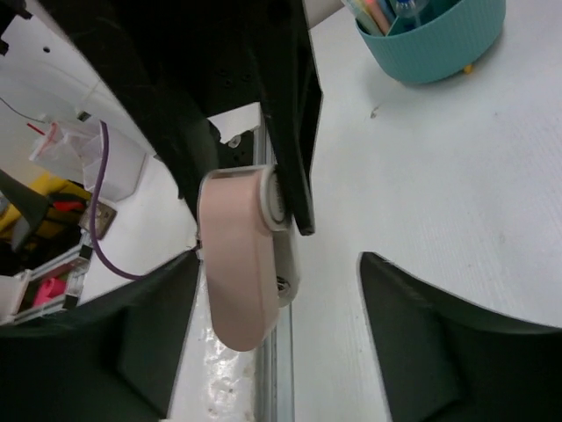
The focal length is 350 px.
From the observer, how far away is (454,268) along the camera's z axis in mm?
313

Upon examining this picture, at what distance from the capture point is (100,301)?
0.297ft

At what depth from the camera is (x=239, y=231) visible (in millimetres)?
119

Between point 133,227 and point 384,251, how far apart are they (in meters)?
0.561

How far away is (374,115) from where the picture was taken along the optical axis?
0.455m

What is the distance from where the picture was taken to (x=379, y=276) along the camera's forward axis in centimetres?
11.7

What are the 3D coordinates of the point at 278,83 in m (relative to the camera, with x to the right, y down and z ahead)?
(0.000, -0.044, 0.122)

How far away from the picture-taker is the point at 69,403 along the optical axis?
0.209 ft

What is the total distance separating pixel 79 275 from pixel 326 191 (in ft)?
2.090

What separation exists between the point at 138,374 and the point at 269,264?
0.177ft

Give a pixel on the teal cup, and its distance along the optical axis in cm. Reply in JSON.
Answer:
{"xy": [439, 53], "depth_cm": 36.4}

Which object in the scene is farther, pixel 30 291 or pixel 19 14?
pixel 30 291

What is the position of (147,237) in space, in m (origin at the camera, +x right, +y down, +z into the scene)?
(-0.254, 0.055, 0.675)

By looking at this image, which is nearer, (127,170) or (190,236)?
(190,236)

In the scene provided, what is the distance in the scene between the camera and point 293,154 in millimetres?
131

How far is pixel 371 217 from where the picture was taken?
1.282ft

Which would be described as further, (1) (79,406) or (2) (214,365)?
(2) (214,365)

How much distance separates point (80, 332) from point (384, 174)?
38.3 cm
